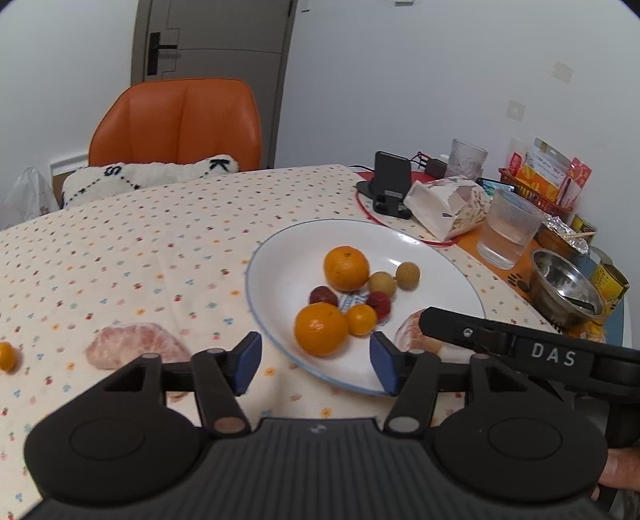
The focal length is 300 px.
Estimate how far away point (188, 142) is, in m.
0.685
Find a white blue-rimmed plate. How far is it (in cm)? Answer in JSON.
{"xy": [285, 268], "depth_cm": 27.1}
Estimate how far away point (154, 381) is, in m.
0.076
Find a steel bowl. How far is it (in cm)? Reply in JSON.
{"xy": [556, 277], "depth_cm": 34.7}
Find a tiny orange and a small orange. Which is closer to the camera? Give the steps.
Tiny orange: pixel (361, 317), depth: about 23.0 cm
Small orange: pixel (321, 329), depth: about 20.0 cm
Compare the depths: 20.0 < 23.0
Closer to the camera: small orange
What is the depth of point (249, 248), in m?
0.322
